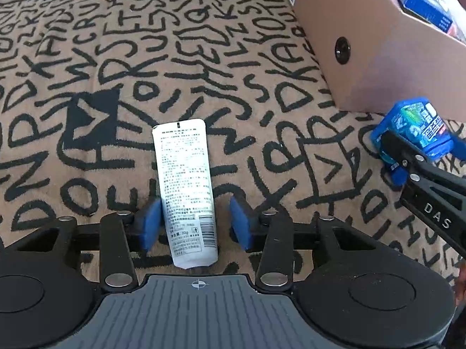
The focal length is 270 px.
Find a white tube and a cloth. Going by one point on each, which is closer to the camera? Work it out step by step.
White tube: at (186, 190), depth ~ 14.1 cm
Cloth: at (80, 58), depth ~ 22.3 cm
Compare the depths: 14.1 < 22.3
Answer: white tube
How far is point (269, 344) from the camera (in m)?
0.040
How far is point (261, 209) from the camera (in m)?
0.162
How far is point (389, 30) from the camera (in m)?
0.138
